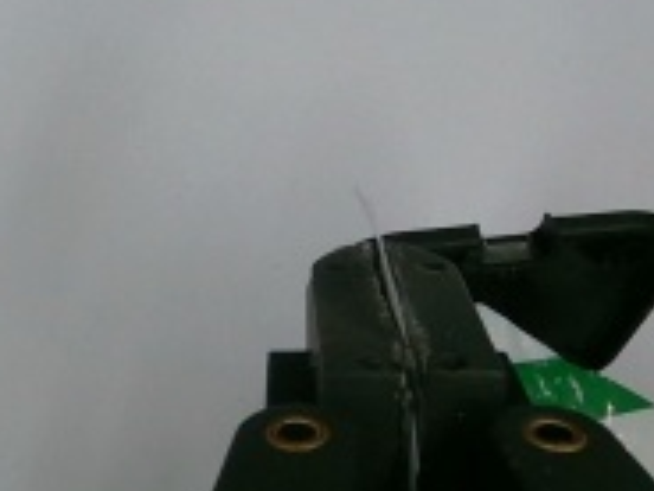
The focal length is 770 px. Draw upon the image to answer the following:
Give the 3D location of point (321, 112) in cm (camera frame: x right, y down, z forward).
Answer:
(-0.3, -5.6, 32.6)

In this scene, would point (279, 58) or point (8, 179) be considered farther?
point (279, 58)

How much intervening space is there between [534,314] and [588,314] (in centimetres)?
1.3

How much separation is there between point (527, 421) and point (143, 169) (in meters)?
0.261

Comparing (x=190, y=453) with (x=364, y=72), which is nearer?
(x=190, y=453)

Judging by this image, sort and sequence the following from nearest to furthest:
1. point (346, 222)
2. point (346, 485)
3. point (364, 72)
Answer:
point (346, 485) < point (346, 222) < point (364, 72)

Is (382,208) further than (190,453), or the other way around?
(382,208)

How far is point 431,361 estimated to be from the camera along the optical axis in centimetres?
8.2

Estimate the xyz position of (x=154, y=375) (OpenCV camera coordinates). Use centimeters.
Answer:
(-6.5, 4.8, 28.6)

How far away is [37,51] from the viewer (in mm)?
331

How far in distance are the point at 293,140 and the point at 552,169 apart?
0.353ft

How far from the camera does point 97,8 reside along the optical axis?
339 mm

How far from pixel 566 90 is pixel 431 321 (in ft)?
0.885

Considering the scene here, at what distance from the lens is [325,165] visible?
1.042ft

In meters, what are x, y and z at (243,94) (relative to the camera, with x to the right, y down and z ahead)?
(-0.036, -0.064, 0.328)

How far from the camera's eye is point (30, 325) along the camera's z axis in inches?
11.44

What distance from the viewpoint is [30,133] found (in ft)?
1.043

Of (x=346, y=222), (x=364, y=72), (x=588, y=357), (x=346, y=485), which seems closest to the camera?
(x=346, y=485)

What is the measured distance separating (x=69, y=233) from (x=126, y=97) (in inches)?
2.50

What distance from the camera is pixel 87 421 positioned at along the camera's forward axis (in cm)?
28.0

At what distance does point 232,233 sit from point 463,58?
12.7 cm

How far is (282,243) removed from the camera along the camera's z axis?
30.5 centimetres

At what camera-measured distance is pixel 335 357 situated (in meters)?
0.085
